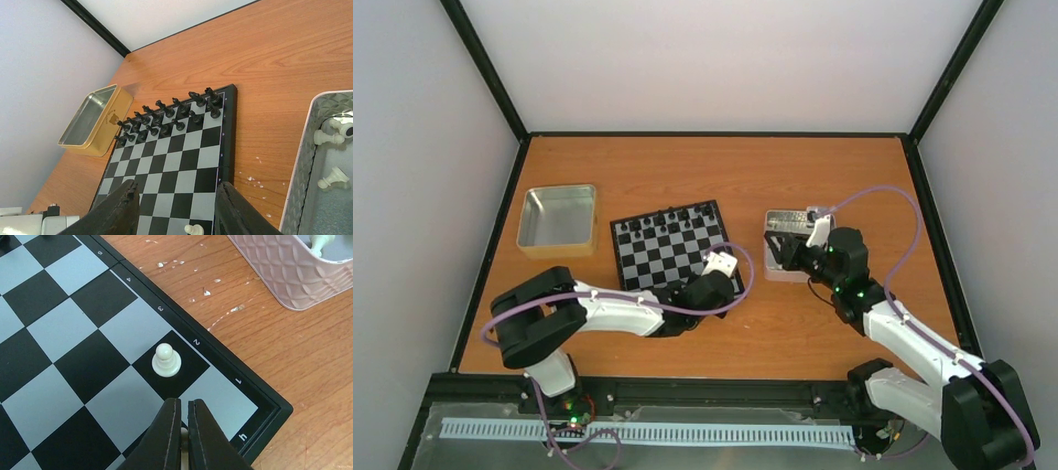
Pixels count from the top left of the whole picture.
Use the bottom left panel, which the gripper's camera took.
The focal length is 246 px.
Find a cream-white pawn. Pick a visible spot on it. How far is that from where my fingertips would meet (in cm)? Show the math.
Where the fingertips would meet: pixel (185, 416), depth ~ 9.5 cm
Cream-white pawn: pixel (166, 361), depth ~ 12.6 cm
Ahead = object depth - fingertip depth = 12.6 - 9.5 = 3.1 cm
Right of the fingertips ~ -0.9 cm
Down from the fingertips ~ -1.7 cm
Distance = sqrt(ahead**2 + right**2 + down**2) = sqrt(3.1**2 + (-0.9)**2 + (-1.7)**2) = 3.6 cm
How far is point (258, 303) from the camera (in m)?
0.173
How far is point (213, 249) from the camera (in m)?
0.195
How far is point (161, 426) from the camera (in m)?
0.069
